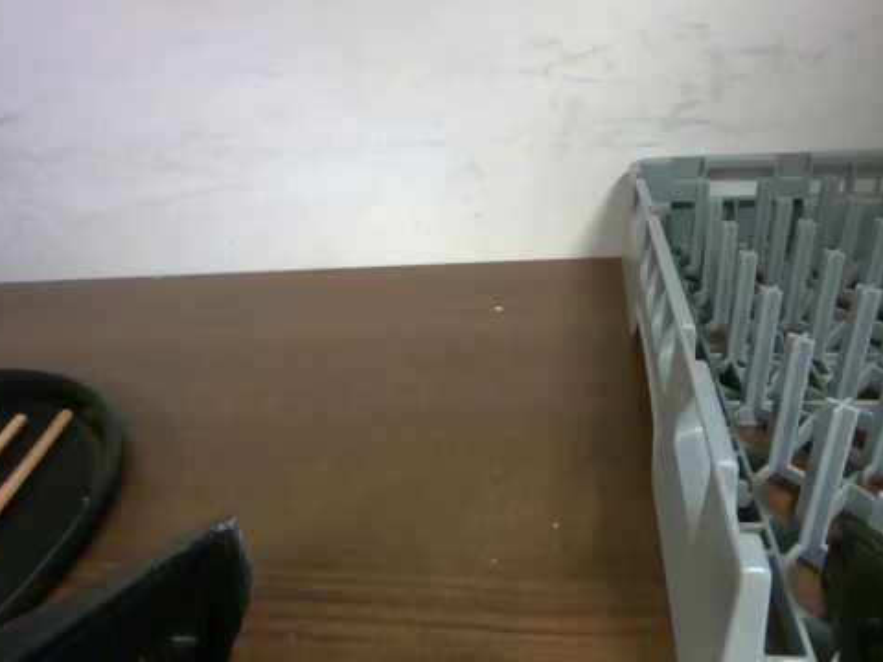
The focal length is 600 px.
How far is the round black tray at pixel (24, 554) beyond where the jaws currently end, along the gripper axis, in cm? 16.0 cm.
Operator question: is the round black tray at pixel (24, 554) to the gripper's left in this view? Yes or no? Yes.
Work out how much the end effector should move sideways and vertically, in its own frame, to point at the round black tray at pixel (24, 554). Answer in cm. Left 26.6 cm / down 16.6 cm.
